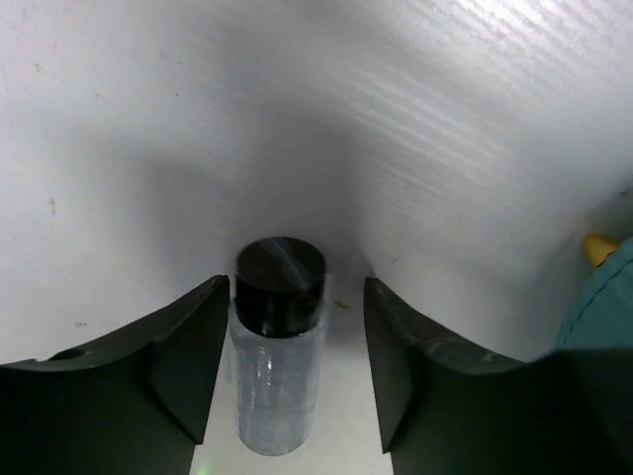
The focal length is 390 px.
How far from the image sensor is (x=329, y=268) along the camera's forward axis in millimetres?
147

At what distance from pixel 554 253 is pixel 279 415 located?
11.5cm

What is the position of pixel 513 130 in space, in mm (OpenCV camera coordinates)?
(60, -32, 112)

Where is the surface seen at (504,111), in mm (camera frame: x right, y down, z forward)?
(56, -37, 110)

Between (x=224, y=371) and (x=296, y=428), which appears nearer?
(x=296, y=428)

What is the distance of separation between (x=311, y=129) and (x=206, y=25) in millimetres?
40

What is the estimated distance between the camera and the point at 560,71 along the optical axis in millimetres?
103

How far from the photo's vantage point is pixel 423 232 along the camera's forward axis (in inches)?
5.28

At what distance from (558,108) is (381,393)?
0.095 m

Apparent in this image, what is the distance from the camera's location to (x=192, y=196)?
13.5cm

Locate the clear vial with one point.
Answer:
[279,397]

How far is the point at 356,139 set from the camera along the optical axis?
11.8cm

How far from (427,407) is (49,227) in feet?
0.487

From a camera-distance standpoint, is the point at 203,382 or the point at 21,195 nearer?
the point at 203,382

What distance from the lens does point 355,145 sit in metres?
0.120

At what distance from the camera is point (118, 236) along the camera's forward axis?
0.147m

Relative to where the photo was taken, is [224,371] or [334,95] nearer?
[334,95]

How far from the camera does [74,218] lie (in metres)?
0.145
